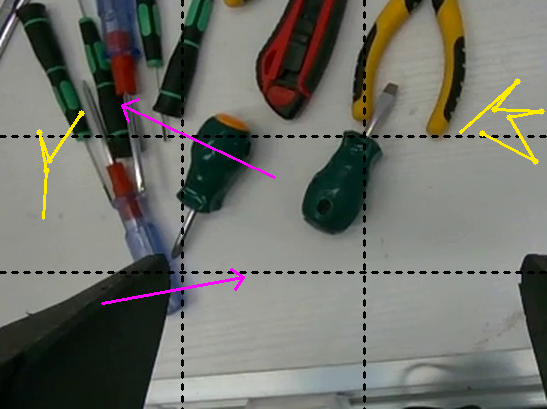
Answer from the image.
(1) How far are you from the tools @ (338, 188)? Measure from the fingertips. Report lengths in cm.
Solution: 18.1 cm
